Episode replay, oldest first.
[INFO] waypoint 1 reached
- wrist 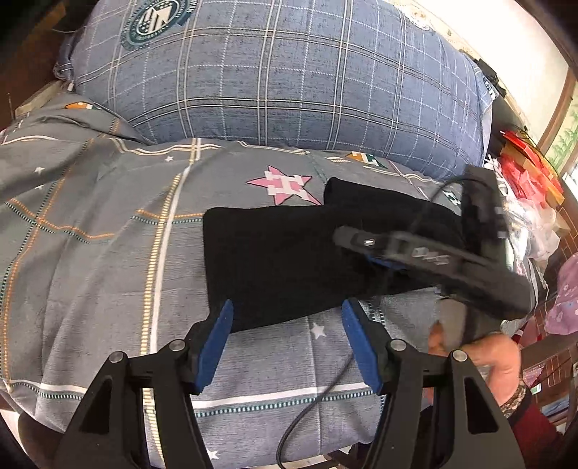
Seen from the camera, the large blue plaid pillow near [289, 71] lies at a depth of 13 inches.
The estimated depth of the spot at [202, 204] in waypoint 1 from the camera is 11 inches.
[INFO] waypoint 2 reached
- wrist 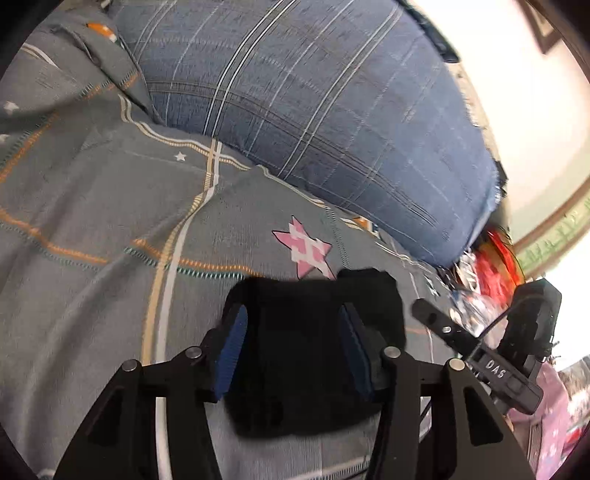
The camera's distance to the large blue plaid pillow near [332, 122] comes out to 13 inches.
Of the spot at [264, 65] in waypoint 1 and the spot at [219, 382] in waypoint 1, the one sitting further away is the spot at [264, 65] in waypoint 1.
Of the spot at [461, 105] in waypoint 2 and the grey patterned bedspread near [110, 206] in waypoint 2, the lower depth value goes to the grey patterned bedspread near [110, 206] in waypoint 2.
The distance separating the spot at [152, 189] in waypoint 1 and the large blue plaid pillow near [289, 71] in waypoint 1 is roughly 13 inches.
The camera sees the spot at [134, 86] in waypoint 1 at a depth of 11 inches.
